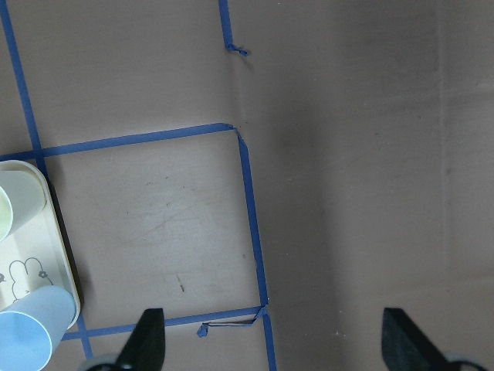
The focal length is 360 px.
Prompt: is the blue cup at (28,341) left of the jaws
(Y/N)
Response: Y

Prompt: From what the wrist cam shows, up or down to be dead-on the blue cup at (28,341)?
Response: down

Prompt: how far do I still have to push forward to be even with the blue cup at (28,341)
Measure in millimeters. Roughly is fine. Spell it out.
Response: two hundred forty-six millimetres

